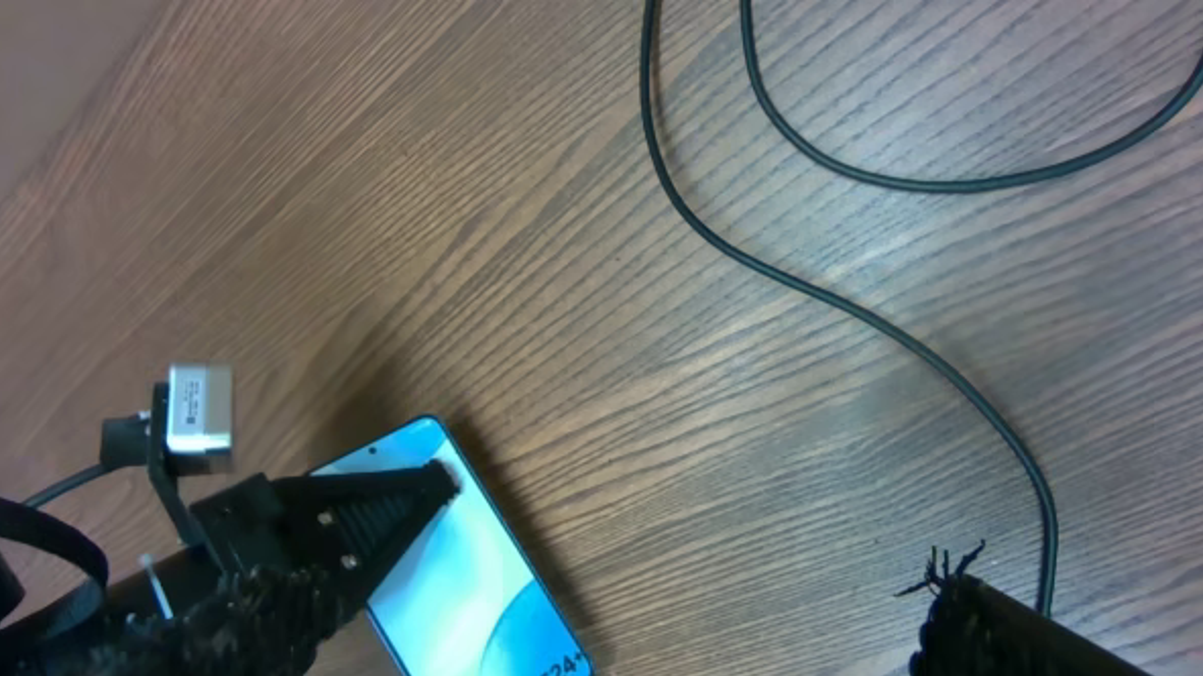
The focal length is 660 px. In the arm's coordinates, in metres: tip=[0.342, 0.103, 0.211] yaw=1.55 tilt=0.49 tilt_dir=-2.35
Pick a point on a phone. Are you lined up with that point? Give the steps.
Phone: at (477, 634)
Spot straight below the gripper: (806, 396)
Gap right in the picture ≈ -0.138 m
Gap up in the picture ≈ -0.111 m
Picture right, in the arm's axes = (cos(yaw), sin(yaw)) = (cos(1.55), sin(1.55)) = (0.021, 1.000)
Picture up, in the arm's axes = (-sin(yaw), cos(yaw)) = (-1.000, 0.021)
Move = gap right × picture right + gap up × picture up = -0.138 × (0.021, 1.000) + (-0.111) × (-1.000, 0.021) = (0.108, -0.140) m
New position = tip + move = (0.342, 0.103) + (0.108, -0.140) = (0.450, -0.037) m
Length of the move = √(0.108² + (-0.140)²) = 0.177 m
Lined up (within 0.02 m)? 0.177 ≥ 0.02, so no
